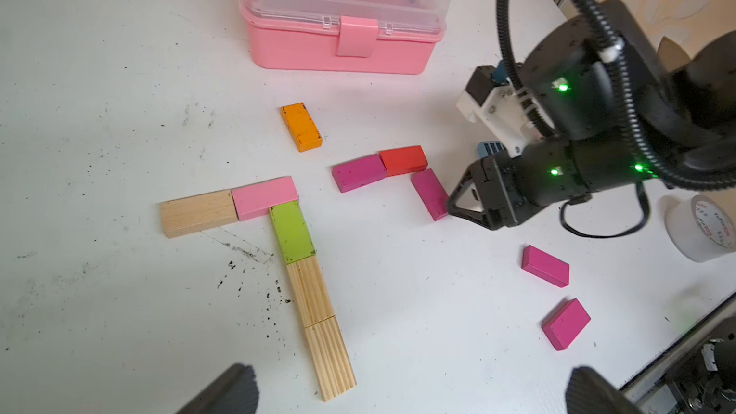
Operator: How close are the fingertips to the wooden block at [198, 213], distance-wise? I need it in metres.
Robot: 0.29 m from the fingertips.
Operator: Is 0.72 m more than the distance from the fingertips to the pink block at [256, 197]?
Robot: Yes.
Operator: Would lining up on the magenta block at [567, 321] mean heading right?
Robot: Yes.
Operator: From the fingertips, how far forward (along the gripper axis) is the magenta block at [567, 321]? I need it in metres.
Robot: That'd be 0.21 m.
